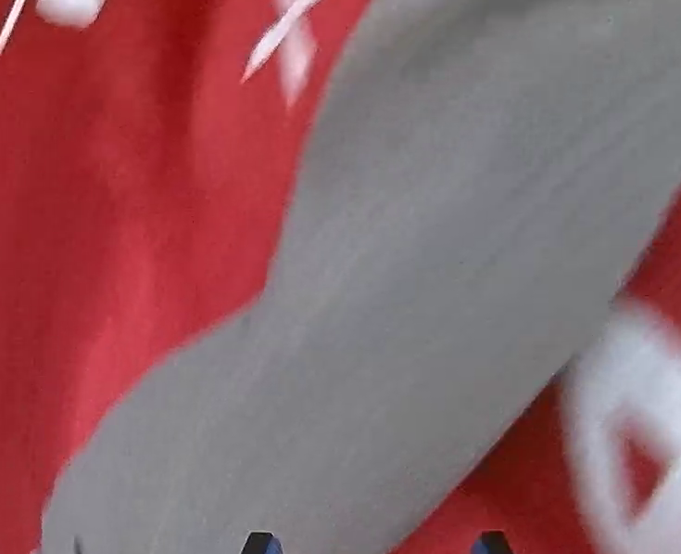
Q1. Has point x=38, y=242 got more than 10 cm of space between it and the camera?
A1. Yes

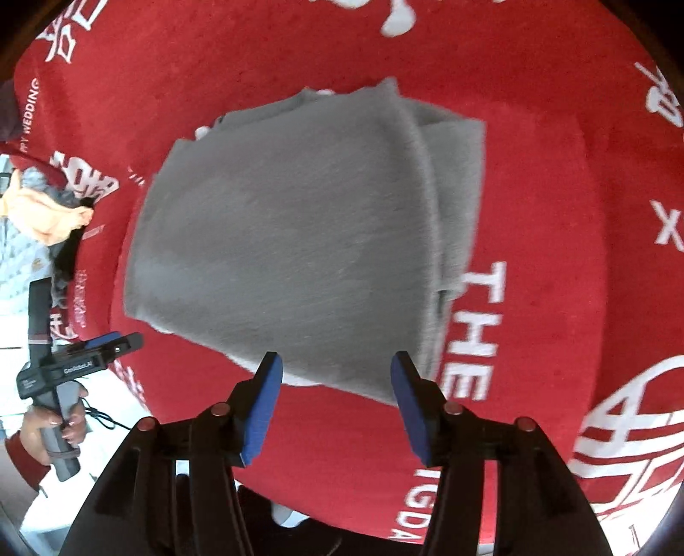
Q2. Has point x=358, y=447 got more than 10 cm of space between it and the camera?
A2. Yes

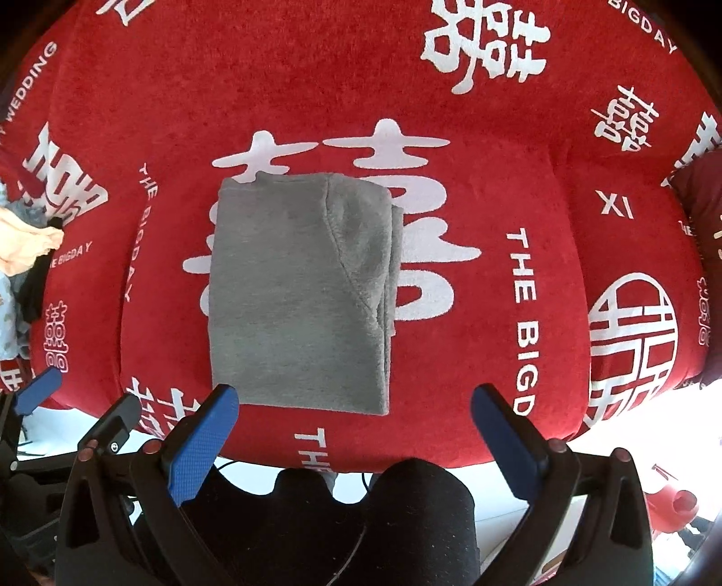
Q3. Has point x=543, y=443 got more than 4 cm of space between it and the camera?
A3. Yes

